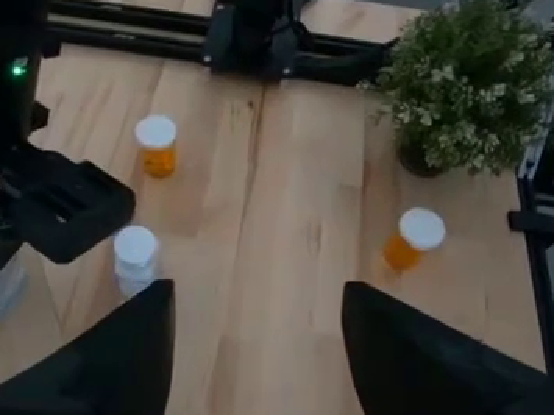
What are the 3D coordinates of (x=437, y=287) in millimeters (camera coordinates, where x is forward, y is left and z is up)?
(576, -175, -89)

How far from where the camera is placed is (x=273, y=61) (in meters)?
0.679

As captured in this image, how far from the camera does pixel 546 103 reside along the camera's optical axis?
500 mm

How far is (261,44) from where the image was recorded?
0.664m

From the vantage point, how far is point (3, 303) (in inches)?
13.19

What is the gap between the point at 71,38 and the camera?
2.247 ft

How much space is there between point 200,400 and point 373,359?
42.4 cm

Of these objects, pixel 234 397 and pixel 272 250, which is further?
pixel 272 250

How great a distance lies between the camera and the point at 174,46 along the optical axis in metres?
0.692

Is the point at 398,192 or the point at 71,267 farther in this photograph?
the point at 398,192

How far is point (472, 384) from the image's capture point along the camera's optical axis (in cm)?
6.7

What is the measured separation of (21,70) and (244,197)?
39.3 centimetres

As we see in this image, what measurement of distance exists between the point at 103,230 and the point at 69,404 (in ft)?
0.574

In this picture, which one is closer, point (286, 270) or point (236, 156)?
point (286, 270)

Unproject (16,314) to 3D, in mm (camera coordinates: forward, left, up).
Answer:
(345, 188, -77)

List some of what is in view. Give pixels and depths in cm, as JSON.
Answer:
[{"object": "potted plant", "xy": [475, 77], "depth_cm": 51.0}]

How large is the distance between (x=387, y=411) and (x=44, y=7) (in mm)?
210

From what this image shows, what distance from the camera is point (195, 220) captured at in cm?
57.2
